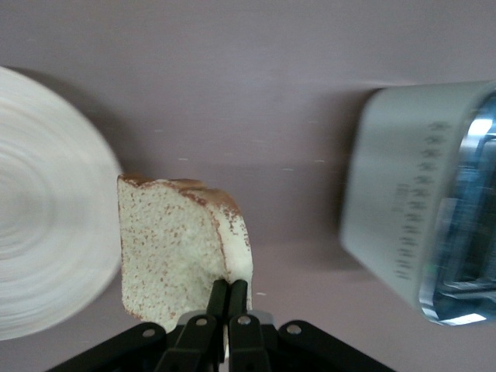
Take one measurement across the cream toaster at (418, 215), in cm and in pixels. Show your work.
Real span ≈ 23.8 cm
Edge pixels: (418, 86), (418, 309)
Span in the image = 309 − 86 = 223 px
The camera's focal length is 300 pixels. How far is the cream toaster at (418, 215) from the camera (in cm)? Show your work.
Distance from the camera = focal length × real span ÷ span in the image = 300 × 23.8 ÷ 223 = 32.0 cm
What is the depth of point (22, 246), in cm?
34.5
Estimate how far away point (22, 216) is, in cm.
34.1
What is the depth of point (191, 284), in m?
0.17
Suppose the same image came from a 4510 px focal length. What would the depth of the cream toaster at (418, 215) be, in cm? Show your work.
Distance from the camera = focal length × real span ÷ span in the image = 4510 × 23.8 ÷ 223 = 481.3 cm
